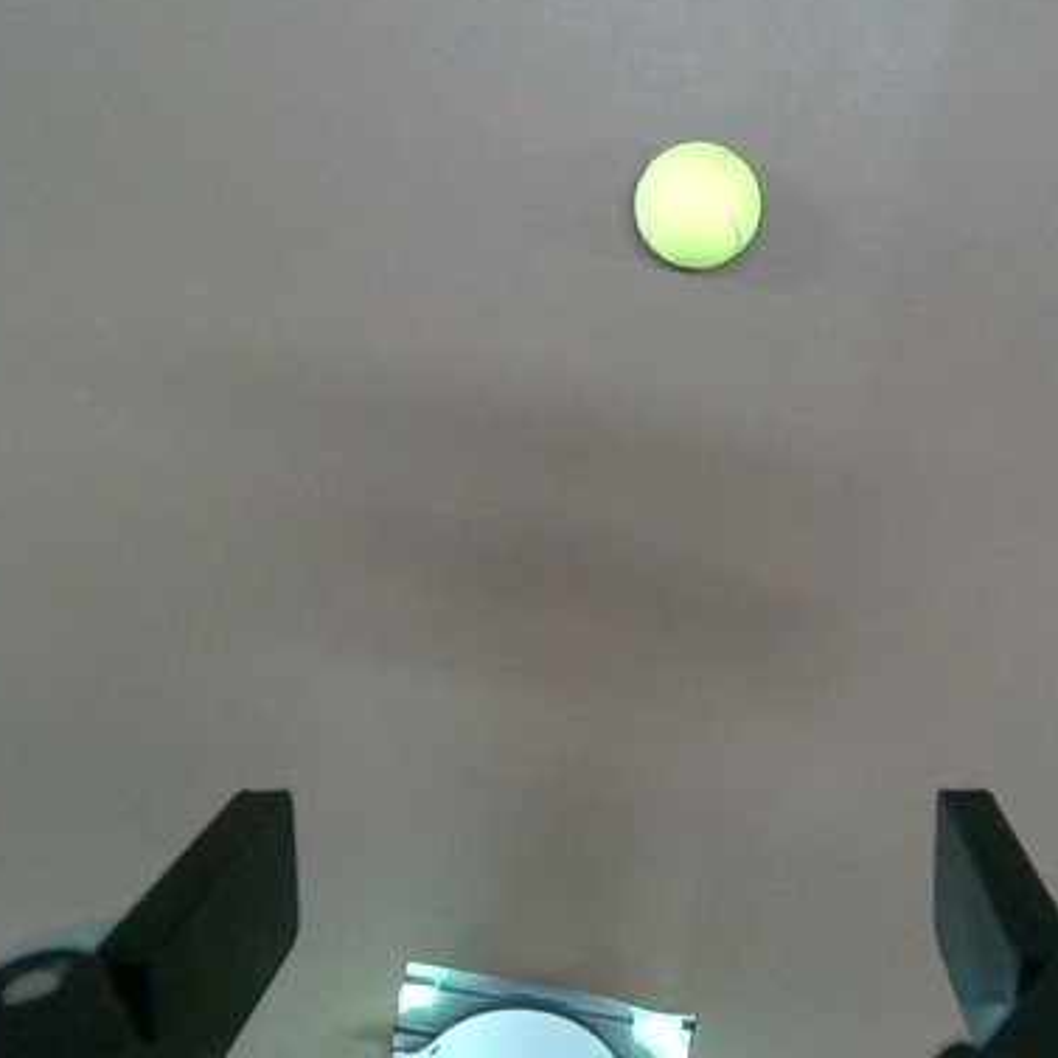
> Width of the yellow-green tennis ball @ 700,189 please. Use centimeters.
6.4
